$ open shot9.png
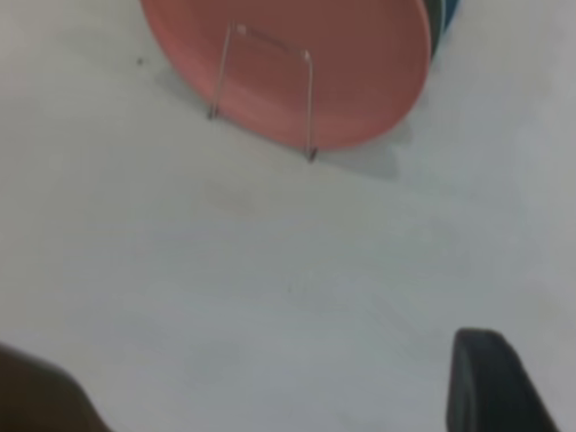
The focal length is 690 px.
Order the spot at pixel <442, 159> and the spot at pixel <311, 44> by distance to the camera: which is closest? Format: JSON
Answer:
{"estimate": "spot at pixel <311, 44>"}
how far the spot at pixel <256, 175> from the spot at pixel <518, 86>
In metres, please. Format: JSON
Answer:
{"estimate_m": 0.235}
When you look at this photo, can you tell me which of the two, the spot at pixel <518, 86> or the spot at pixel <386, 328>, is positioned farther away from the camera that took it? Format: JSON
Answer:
{"estimate": "spot at pixel <518, 86>"}
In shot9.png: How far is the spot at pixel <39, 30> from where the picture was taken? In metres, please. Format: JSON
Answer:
{"estimate_m": 0.554}
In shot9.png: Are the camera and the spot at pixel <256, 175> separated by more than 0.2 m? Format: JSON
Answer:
{"estimate": true}
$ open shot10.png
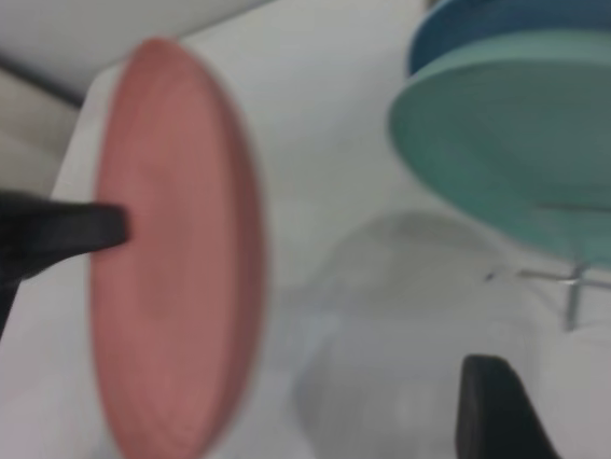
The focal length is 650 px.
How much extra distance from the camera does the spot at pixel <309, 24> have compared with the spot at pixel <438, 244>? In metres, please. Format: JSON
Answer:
{"estimate_m": 0.199}
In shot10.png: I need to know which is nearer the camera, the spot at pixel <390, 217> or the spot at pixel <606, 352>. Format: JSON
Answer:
{"estimate": "spot at pixel <606, 352>"}
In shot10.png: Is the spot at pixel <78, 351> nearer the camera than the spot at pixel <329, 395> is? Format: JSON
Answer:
{"estimate": false}
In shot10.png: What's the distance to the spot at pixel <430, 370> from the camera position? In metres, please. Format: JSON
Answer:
{"estimate_m": 0.433}
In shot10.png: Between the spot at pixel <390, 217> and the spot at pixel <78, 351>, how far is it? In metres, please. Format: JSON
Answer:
{"estimate_m": 0.406}
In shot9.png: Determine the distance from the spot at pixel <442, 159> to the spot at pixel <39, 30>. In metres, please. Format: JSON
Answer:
{"estimate_m": 0.334}
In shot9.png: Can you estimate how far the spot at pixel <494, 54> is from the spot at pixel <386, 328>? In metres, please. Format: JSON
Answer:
{"estimate_m": 0.271}
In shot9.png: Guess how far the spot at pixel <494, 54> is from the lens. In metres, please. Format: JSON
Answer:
{"estimate_m": 0.591}
